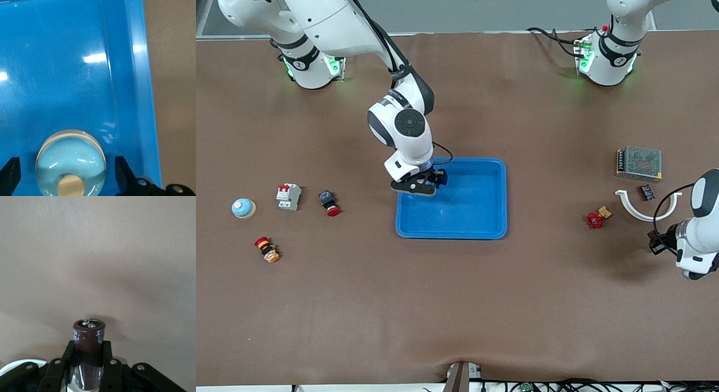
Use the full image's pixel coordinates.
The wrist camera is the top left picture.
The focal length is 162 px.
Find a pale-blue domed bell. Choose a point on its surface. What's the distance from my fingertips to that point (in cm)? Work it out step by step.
Where the fingertips would meet: pixel (67, 159), depth ≈ 16.4 cm
Pale-blue domed bell: pixel (71, 167), depth ≈ 12.3 cm
Ahead = object depth − fingertip depth = 12.3 − 16.4 = -4.1 cm
Right of the fingertips ≈ 0.6 cm
Down from the fingertips ≈ -0.9 cm
Straight-line distance = √(ahead² + right² + down²) = √((-4.1)² + 0.6² + (-0.9)²) = 4.2 cm
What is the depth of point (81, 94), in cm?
15.1
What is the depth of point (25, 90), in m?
0.150
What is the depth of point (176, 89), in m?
0.157
